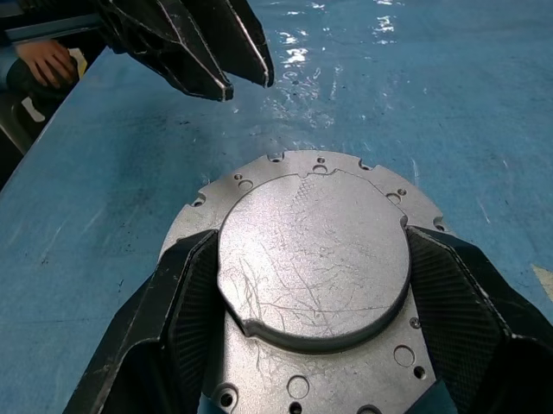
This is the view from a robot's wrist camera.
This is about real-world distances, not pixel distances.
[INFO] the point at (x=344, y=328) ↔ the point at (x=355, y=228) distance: 3 cm
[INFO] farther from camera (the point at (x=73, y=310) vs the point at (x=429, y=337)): the point at (x=73, y=310)
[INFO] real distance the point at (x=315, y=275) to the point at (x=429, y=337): 3 cm
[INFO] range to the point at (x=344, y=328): 8 cm
